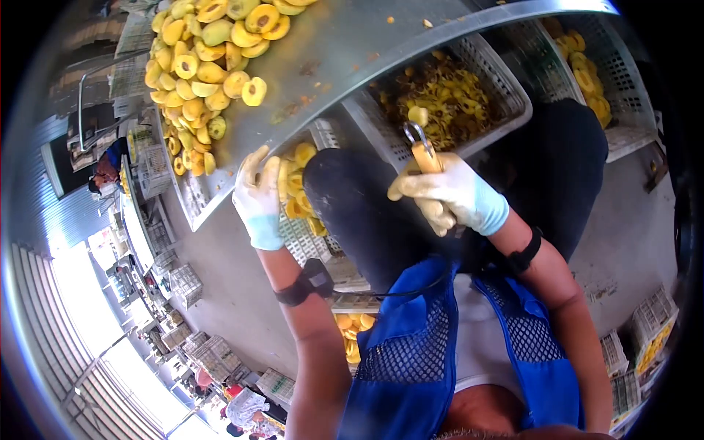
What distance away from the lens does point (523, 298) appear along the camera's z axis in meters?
0.201

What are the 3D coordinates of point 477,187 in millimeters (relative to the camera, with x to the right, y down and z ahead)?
(142, -45, 220)

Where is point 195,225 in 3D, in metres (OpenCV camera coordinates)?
(-0.533, -0.009, 0.645)

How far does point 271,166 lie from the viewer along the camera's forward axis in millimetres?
306

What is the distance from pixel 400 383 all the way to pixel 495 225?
0.211 metres

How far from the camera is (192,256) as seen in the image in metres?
1.973

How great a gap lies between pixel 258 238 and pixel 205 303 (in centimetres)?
271.3

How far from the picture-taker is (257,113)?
443 millimetres

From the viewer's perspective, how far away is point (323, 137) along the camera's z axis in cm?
56.1

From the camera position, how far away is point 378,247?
1.291 feet

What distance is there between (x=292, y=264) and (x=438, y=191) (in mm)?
255

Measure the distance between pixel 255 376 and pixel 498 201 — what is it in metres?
3.488

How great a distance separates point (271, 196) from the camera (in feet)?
0.987

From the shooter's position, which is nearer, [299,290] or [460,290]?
[460,290]

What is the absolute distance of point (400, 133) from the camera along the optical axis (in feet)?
2.176

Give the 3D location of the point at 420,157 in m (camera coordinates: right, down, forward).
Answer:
(0.078, -0.078, 0.232)

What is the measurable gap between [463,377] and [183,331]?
19.756 ft

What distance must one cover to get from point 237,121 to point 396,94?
491 millimetres

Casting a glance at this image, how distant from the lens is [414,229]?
430 mm

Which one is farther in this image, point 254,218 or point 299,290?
point 299,290
